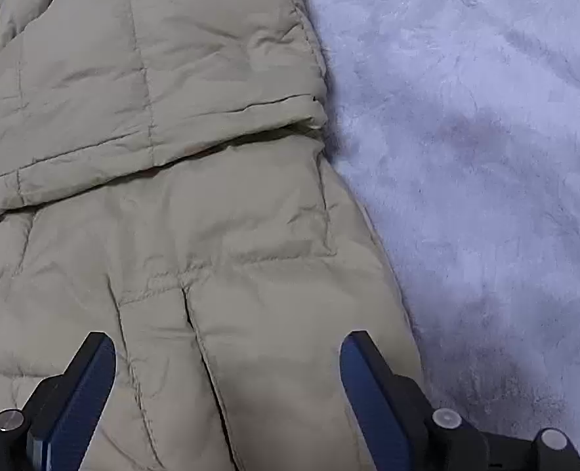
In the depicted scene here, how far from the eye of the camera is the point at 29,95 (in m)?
0.232

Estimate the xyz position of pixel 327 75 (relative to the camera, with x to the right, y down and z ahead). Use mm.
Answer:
(25, -97, 234)

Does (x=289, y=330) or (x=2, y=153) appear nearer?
(x=289, y=330)

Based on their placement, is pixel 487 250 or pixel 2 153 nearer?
pixel 487 250

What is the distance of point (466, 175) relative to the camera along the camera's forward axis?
20.0 centimetres

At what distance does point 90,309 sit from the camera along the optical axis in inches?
7.54

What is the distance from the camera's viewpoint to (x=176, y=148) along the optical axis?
0.204 m

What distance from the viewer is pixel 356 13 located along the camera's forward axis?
0.789ft

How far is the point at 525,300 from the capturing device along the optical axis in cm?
17.4

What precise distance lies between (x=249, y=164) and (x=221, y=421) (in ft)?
0.411

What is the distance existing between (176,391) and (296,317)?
0.219ft

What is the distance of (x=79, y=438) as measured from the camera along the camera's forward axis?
0.245 ft

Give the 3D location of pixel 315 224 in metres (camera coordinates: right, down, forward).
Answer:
(0.012, -0.005, 0.186)

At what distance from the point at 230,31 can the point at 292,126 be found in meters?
0.082

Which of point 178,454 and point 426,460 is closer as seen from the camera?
point 426,460

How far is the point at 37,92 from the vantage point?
0.229 m

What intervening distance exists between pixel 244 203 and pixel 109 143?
0.289 ft

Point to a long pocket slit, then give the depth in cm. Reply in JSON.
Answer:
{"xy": [229, 445], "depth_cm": 16.6}
